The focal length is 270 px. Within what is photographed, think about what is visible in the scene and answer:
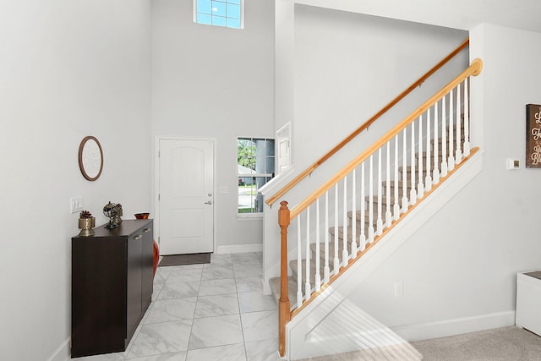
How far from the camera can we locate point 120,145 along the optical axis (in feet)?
10.9

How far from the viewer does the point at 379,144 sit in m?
2.24

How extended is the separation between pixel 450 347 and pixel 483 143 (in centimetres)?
176

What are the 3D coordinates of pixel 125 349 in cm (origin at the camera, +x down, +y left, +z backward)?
(134, 115, -216)

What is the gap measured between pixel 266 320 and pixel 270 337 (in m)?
0.28

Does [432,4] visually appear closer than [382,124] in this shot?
Yes

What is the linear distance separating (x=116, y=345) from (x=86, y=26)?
2.72 metres

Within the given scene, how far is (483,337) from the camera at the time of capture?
231 cm

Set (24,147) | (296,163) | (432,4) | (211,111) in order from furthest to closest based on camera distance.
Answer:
(211,111), (296,163), (432,4), (24,147)

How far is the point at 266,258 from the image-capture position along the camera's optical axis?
319cm

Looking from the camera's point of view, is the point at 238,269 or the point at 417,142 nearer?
the point at 417,142

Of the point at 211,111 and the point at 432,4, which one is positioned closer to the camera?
the point at 432,4

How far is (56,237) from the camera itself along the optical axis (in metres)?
1.96

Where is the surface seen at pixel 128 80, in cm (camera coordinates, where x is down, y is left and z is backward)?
(-130, 186, -356)

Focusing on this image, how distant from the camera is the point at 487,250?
96.5 inches

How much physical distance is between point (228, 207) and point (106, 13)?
3.32 metres

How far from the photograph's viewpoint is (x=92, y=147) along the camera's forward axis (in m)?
2.53

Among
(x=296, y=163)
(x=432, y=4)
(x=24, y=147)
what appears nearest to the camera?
(x=24, y=147)

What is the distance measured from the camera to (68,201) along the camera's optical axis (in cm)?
213

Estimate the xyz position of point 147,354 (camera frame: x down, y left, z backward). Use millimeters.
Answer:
(1366, 965, -2137)

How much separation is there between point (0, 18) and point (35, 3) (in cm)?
40

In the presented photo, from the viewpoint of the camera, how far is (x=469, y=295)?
240cm

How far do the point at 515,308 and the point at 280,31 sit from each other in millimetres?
4093
